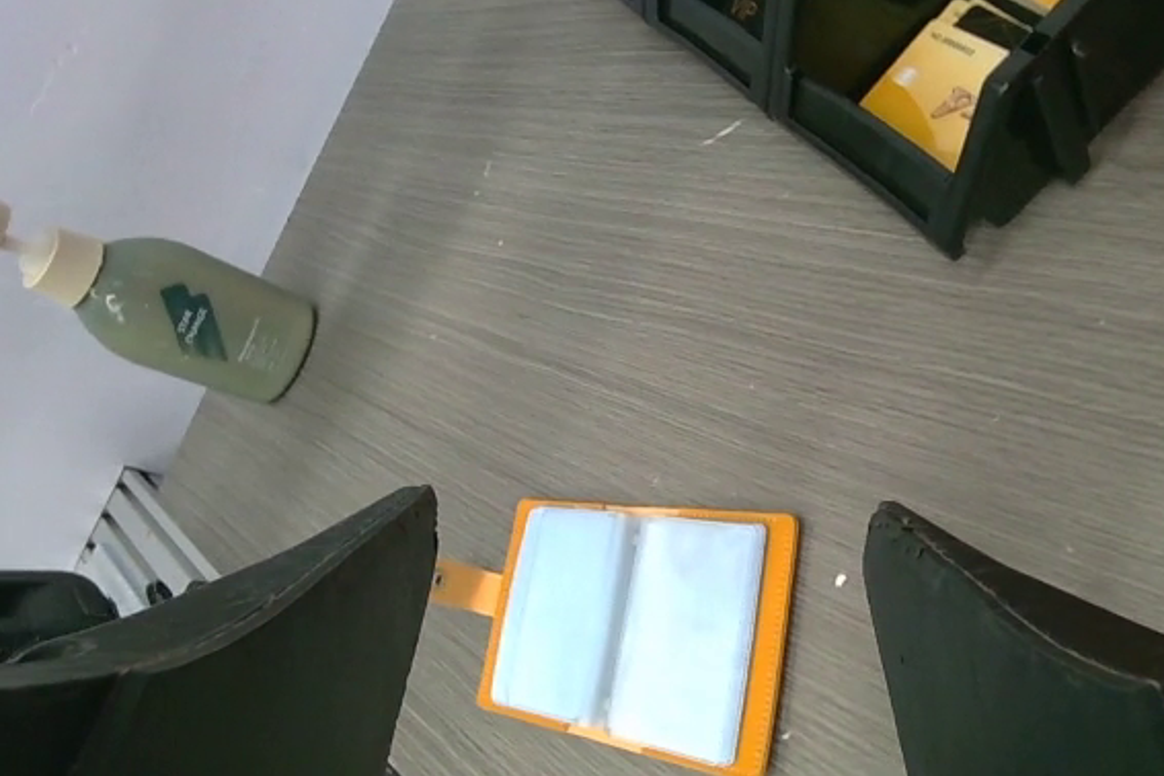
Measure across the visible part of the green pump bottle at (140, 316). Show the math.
Real size ≈ 8.0 cm
Opposite edges: (126, 357), (168, 241)
Apparent size = sqrt((168 - 126)^2 + (357 - 241)^2) = 123 px
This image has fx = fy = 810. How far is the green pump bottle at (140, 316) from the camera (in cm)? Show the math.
Distance = focal length * real size / apparent size = 810 * 8.0 / 123 = 52.7 cm
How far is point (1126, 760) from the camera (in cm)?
6.7
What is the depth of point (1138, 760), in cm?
6.5
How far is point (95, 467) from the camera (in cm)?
69.9
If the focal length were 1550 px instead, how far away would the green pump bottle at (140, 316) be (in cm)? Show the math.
Distance = focal length * real size / apparent size = 1550 * 8.0 / 123 = 100.8 cm
